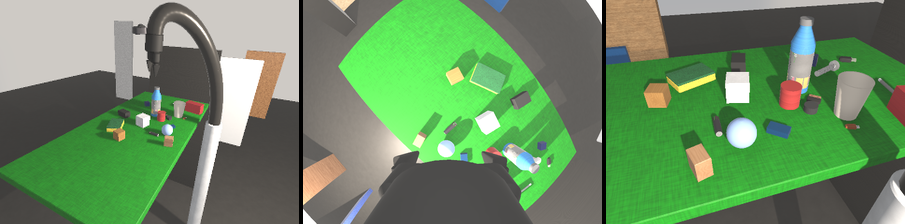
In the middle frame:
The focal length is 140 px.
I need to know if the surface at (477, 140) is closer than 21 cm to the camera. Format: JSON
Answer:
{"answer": false}
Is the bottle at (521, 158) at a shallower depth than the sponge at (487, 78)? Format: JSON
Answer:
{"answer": true}
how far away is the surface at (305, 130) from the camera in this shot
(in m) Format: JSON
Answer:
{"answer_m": 1.27}
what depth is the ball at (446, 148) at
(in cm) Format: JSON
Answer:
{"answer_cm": 42}
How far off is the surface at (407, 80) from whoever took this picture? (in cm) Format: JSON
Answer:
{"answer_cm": 45}
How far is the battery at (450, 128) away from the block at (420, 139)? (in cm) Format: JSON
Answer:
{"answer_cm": 11}
